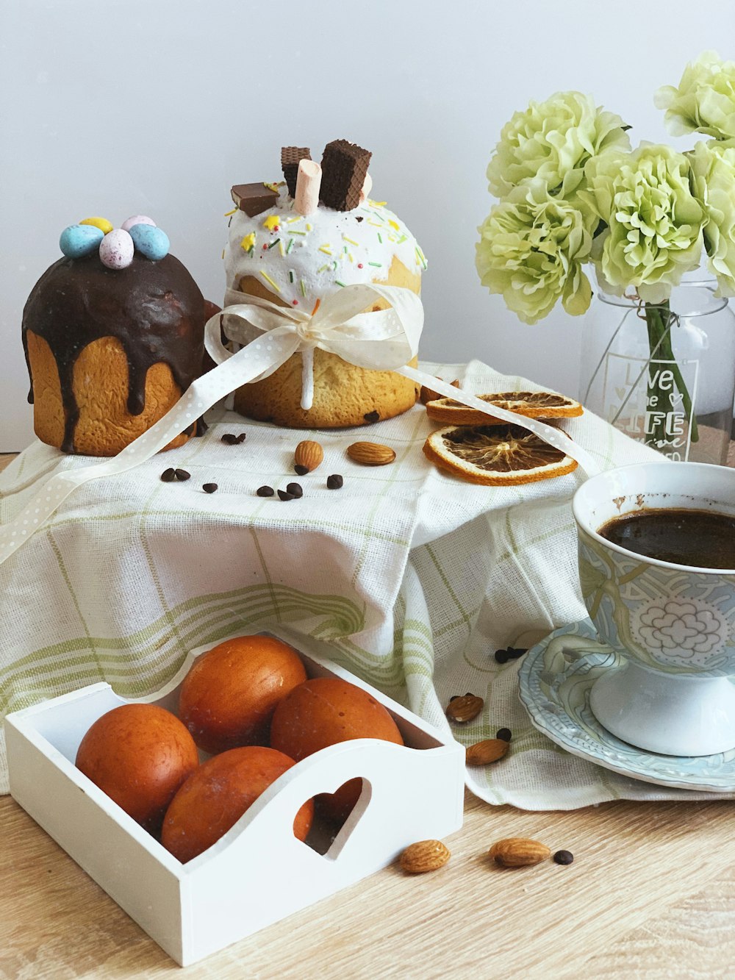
**Compared to 2 cm, is the dyed orange egg @ (223, 799) wider?**
Yes.

**What is the length of the chocolate bar piece @ (343, 174) at its widest or tallest, whichever is longer? Round it.**
3 cm.

**How long is the almond @ (519, 852) from one end to the other? Round it.**
2 cm.

